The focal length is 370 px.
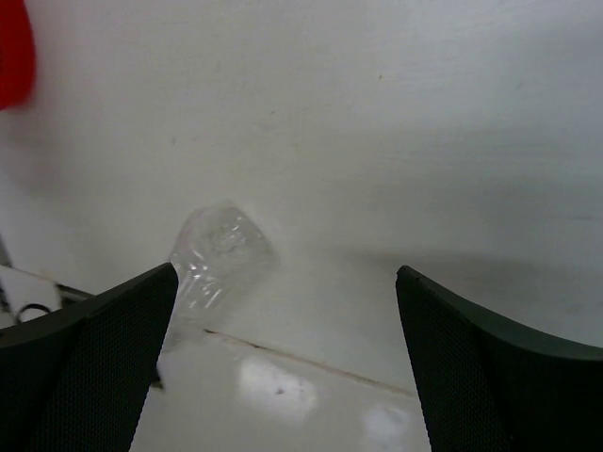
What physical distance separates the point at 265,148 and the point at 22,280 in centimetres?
56.2

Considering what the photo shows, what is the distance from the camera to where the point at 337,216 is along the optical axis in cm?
26.8

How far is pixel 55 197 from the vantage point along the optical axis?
0.461 meters

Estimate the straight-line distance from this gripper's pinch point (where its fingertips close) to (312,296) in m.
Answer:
0.164

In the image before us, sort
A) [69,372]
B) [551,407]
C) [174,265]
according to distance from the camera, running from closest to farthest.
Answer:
1. [551,407]
2. [69,372]
3. [174,265]

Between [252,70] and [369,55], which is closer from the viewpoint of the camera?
[369,55]

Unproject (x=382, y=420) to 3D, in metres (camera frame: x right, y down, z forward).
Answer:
(0.069, 0.163, 0.316)

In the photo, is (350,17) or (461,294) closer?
(350,17)

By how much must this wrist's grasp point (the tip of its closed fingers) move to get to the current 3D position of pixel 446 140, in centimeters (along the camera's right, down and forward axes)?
(9.0, -7.0, 6.5)

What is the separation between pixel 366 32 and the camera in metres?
0.214

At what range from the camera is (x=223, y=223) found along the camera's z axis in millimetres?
328

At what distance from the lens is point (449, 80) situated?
20.2cm

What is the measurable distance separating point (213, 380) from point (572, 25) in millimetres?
434

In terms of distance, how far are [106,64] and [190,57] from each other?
103 millimetres

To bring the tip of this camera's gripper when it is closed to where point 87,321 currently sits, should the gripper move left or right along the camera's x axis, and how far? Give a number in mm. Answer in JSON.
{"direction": "left", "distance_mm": 46}

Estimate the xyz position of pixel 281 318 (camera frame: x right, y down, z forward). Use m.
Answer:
(-0.019, 0.079, 0.336)

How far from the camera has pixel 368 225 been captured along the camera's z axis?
0.849 feet

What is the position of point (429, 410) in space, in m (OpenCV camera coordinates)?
(0.039, 0.055, 0.112)

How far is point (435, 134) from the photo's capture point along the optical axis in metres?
0.216

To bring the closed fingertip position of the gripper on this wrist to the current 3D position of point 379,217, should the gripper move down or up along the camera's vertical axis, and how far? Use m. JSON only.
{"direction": "up", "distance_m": 0.027}

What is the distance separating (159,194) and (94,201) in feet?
0.384

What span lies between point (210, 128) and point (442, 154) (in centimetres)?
18.0

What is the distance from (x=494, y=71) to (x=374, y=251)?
13.2 centimetres

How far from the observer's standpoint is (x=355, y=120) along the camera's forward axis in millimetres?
236

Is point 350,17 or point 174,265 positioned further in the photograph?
point 174,265

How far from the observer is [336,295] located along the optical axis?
0.295 metres

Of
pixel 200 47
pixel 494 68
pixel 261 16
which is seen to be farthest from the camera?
pixel 200 47
